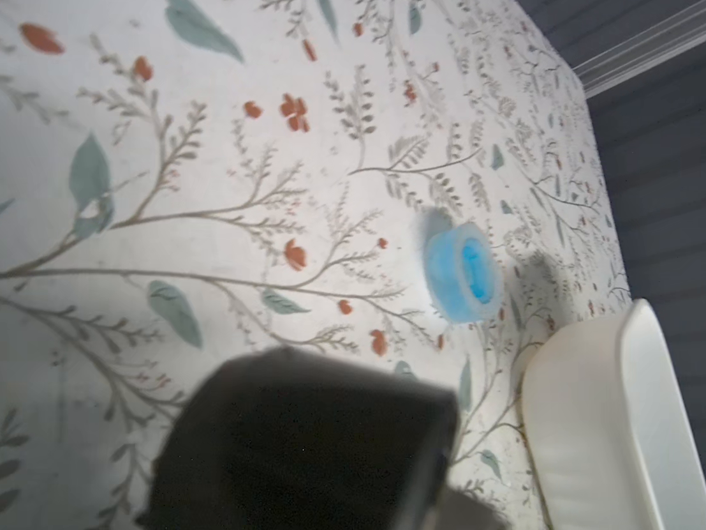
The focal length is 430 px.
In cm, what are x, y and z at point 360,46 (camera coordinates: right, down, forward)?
(0.3, -10.9, 24.0)

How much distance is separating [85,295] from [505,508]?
0.785 ft

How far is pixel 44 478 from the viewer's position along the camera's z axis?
94mm

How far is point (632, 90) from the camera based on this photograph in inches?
27.80

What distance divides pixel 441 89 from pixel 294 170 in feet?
0.552

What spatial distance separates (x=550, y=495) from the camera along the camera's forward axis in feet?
0.879

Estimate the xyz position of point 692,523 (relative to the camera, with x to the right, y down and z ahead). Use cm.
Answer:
(27.8, 19.9, 35.2)

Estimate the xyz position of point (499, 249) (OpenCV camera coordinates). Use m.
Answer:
(0.106, -0.009, 0.319)

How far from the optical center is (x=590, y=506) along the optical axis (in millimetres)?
251

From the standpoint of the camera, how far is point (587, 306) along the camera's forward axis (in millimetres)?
453

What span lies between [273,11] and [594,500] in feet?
0.971

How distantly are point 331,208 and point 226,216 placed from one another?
55mm

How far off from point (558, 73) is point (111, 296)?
2.023ft

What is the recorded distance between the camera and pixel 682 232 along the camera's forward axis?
64.7cm

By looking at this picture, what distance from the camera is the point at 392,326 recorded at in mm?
204

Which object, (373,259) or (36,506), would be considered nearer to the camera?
(36,506)

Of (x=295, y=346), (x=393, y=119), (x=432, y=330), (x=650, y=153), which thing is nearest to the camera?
(x=295, y=346)

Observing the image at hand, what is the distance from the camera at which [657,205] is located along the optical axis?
671 millimetres

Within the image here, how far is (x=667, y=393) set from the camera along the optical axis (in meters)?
0.349

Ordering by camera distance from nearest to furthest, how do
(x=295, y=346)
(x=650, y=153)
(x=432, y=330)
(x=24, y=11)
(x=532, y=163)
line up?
(x=24, y=11) < (x=295, y=346) < (x=432, y=330) < (x=532, y=163) < (x=650, y=153)

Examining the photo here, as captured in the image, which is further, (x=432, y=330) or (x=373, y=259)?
(x=432, y=330)

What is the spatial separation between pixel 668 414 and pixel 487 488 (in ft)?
0.706

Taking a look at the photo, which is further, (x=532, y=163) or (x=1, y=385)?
(x=532, y=163)
